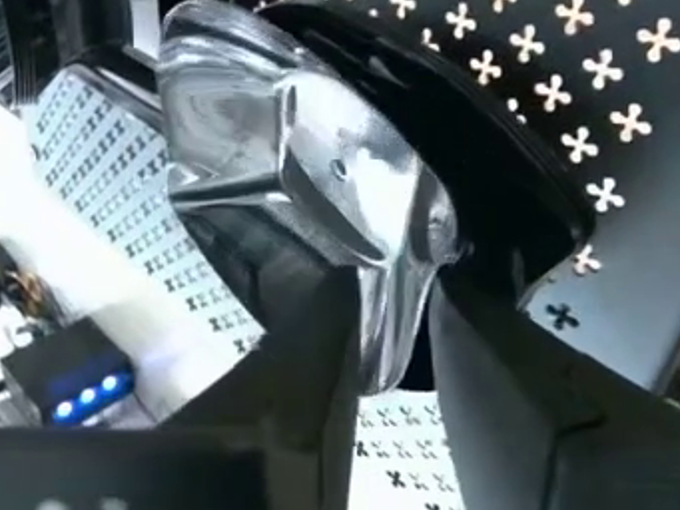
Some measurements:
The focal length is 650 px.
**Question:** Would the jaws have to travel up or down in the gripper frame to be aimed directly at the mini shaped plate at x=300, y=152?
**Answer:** Up.

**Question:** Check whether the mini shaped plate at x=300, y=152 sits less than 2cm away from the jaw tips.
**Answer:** No.

